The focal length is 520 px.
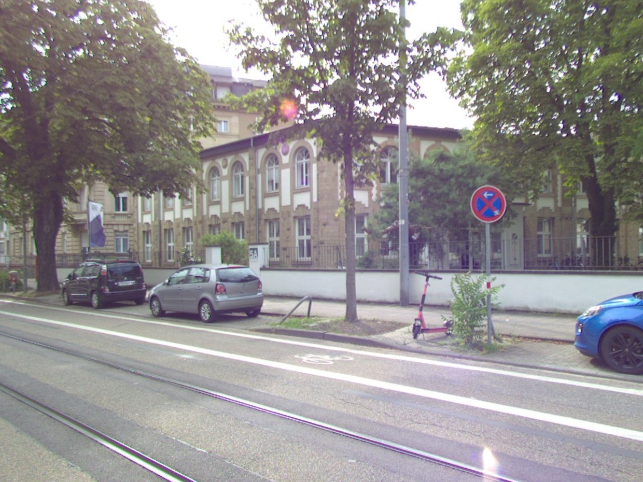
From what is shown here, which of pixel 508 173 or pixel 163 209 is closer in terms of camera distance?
pixel 508 173

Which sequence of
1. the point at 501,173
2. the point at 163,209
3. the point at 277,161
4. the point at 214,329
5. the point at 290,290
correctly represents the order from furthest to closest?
the point at 163,209, the point at 277,161, the point at 501,173, the point at 290,290, the point at 214,329

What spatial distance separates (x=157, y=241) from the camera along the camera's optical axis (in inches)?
1454

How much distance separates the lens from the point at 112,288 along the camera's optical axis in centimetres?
1755

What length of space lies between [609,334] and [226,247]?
17518mm

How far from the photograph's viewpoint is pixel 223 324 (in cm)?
1295

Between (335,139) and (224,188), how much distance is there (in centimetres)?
2159

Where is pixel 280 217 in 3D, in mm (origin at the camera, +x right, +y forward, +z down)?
(-2176, 27922, -1197)

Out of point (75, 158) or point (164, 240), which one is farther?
point (164, 240)

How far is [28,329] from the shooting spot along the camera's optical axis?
40.1 ft

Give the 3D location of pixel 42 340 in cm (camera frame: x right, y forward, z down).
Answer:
(-547, 1041, 190)

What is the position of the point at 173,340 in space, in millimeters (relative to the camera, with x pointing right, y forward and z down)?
(-2854, 10172, 1874)

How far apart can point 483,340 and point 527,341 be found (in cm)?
110

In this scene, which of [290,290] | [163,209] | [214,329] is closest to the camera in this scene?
[214,329]

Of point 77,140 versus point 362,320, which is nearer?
point 362,320

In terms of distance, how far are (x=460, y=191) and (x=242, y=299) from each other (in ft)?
34.3

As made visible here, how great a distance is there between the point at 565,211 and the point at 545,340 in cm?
2350

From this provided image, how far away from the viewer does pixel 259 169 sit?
29.2 m

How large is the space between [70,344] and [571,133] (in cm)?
2011

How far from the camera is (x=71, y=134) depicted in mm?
18899

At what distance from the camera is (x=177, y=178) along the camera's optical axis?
767 inches

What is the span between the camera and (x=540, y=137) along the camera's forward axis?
20.6 meters

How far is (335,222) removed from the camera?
25486 millimetres
